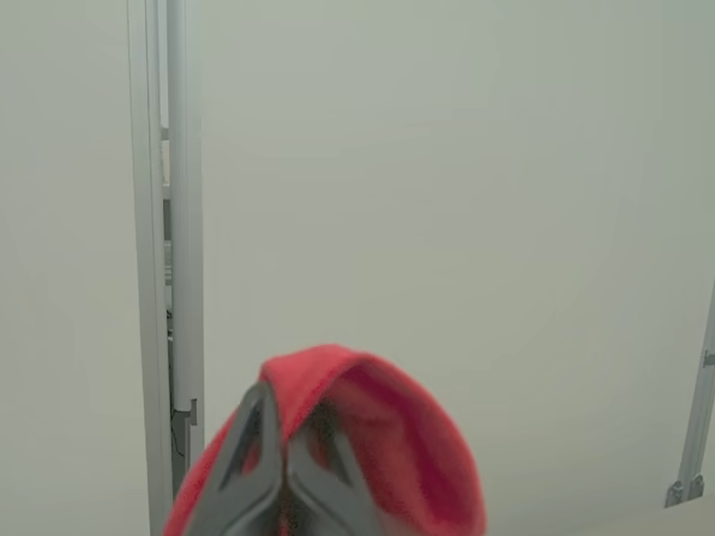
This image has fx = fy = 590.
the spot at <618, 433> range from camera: 108.5 cm.
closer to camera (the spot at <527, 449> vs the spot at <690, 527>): The spot at <690, 527>.
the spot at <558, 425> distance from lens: 100.6 cm.
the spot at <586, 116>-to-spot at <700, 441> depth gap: 25.6 cm.
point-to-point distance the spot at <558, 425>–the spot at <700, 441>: 40.2 cm.
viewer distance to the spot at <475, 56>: 83.6 cm.
